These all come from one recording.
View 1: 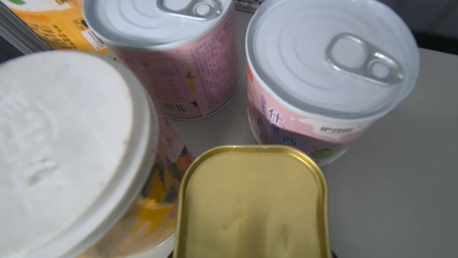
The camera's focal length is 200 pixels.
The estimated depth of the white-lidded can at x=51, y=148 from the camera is 6cm.
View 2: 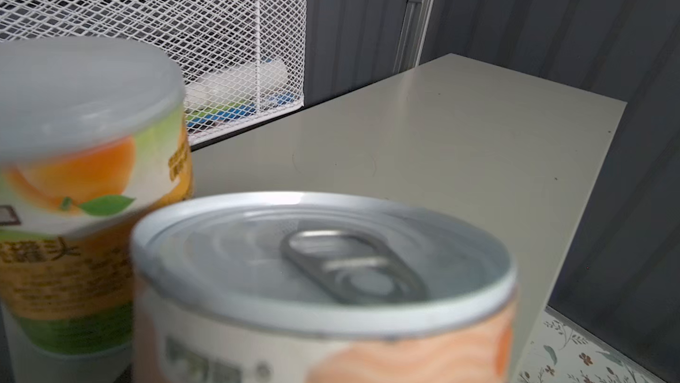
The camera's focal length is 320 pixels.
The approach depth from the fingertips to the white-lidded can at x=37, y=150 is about 1cm.
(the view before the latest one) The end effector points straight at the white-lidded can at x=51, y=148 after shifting 6cm left and 6cm up.
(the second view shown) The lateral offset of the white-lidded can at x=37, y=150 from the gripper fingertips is 7cm left.
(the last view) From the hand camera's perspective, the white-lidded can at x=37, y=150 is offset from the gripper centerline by 5cm up.
